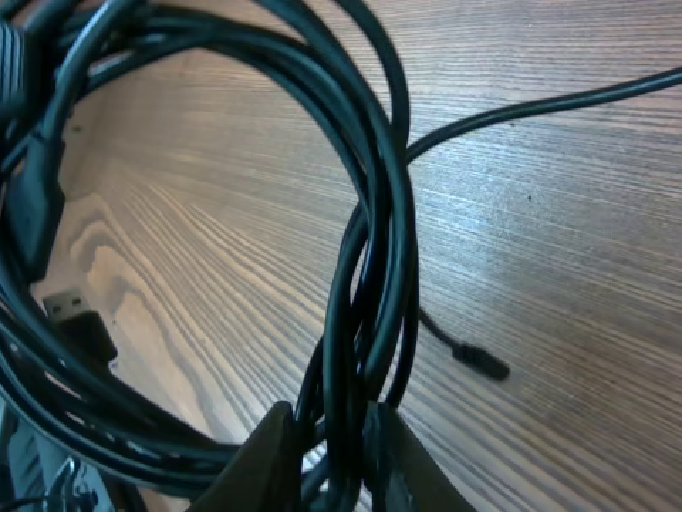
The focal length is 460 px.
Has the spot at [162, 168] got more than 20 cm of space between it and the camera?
yes
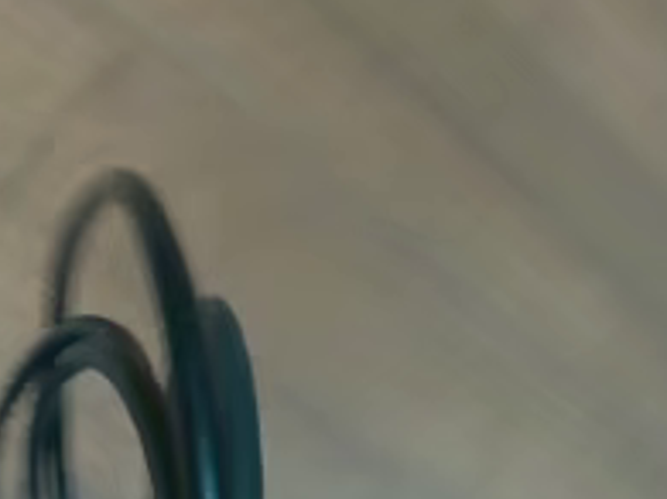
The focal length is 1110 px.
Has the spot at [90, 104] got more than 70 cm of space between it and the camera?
no
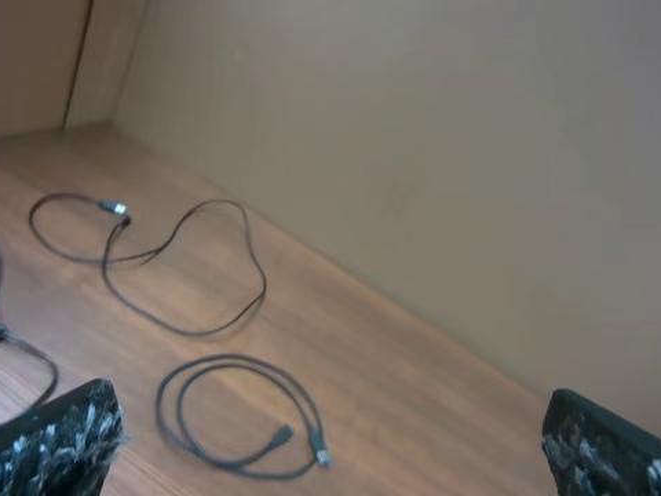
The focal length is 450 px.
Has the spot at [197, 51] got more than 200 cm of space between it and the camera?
no
